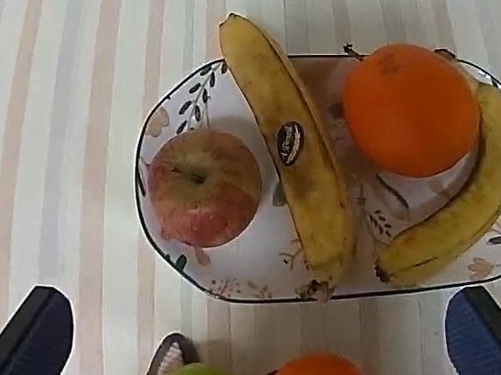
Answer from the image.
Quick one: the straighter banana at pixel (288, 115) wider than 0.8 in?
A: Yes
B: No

A

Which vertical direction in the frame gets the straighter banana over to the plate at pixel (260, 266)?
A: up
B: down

B

